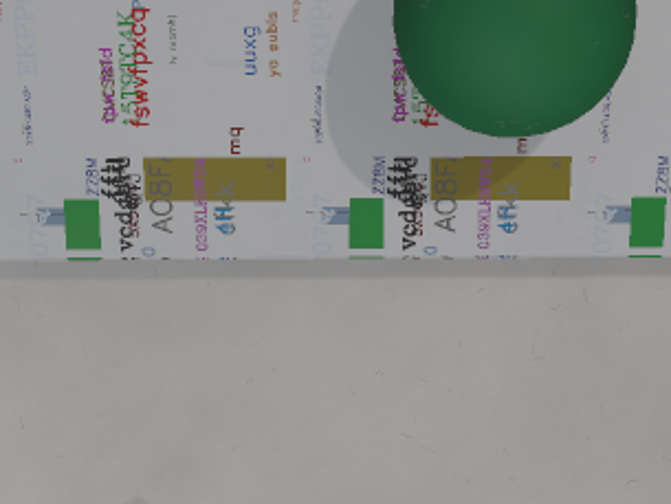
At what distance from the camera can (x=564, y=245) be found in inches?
13.98

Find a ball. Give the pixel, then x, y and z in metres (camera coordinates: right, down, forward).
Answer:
[515, 14], at (0.039, -0.051, 0.282)

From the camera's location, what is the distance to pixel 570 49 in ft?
0.935

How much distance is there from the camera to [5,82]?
34.1cm

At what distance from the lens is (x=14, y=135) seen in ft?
1.132

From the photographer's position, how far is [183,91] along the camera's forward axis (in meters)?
0.342

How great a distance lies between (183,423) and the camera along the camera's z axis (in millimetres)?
385

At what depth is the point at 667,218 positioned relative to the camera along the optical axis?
0.353 metres
